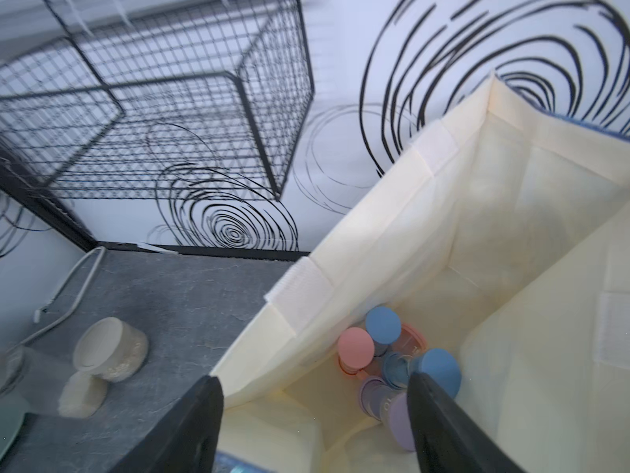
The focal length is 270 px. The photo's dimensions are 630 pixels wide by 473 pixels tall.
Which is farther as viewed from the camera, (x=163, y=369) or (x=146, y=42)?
(x=163, y=369)

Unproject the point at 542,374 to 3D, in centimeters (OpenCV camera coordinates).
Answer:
(15.0, 8.5, 17.4)

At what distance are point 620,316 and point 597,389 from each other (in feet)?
0.130

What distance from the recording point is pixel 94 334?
431 millimetres

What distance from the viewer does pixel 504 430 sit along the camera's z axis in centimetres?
18.4

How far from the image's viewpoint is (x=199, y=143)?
434 mm

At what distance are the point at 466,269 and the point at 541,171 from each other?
0.725 feet

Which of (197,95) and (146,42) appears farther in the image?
(197,95)

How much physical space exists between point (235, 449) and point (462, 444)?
0.115m

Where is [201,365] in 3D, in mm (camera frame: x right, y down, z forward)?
(-191, 202, 447)

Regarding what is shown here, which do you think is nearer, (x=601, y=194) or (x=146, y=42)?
(x=601, y=194)

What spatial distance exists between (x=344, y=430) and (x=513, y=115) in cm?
37.3

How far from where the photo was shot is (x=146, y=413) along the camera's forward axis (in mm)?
417

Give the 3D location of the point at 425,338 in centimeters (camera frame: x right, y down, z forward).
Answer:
(16.5, 14.1, 39.5)

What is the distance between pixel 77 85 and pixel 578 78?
57.9cm

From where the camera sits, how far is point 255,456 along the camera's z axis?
135mm

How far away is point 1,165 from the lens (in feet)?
1.744

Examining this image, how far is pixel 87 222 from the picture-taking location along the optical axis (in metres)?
0.673

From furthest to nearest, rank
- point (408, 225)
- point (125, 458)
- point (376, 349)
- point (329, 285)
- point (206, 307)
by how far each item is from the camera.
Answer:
point (206, 307)
point (376, 349)
point (408, 225)
point (329, 285)
point (125, 458)

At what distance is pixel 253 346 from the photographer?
0.515 feet

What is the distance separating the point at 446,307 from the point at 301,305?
1.097ft

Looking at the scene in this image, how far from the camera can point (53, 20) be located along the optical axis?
0.905ft

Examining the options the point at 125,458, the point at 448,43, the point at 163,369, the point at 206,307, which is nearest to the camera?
the point at 125,458
